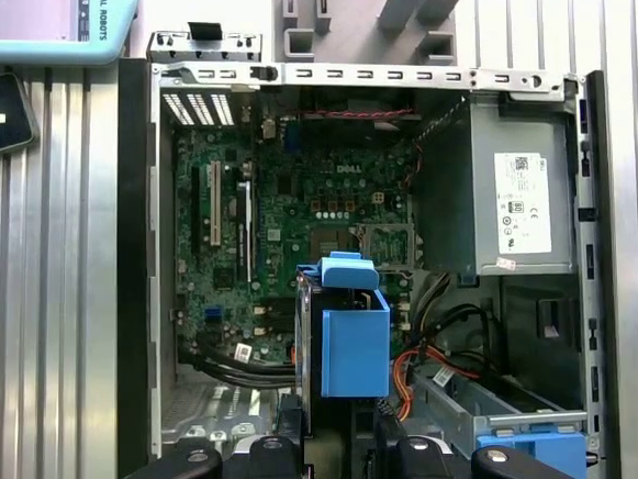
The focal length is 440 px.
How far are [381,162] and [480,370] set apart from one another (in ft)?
0.798

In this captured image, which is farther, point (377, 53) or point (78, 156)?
point (377, 53)

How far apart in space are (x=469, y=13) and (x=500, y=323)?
0.360m

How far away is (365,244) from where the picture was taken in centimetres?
46.0

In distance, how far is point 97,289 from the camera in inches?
17.68

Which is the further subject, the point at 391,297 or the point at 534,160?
the point at 391,297

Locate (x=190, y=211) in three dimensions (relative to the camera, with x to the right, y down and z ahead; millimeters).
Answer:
(-133, -29, 446)

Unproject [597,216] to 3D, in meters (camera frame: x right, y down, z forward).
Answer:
(0.212, -0.017, 0.329)

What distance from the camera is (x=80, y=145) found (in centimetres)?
45.4

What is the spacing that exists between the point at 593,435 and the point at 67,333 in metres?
0.485

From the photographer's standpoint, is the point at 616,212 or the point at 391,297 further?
the point at 616,212

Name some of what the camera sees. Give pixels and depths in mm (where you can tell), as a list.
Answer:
- bare blue bracket (535, 453)
- disk (354, 342): 124 mm

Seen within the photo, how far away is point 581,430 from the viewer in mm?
330

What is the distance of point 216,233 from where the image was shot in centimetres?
43.6

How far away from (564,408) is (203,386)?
33.1 cm

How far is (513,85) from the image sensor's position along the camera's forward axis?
0.324 m

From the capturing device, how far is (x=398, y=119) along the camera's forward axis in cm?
33.2

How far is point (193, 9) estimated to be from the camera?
0.473 meters
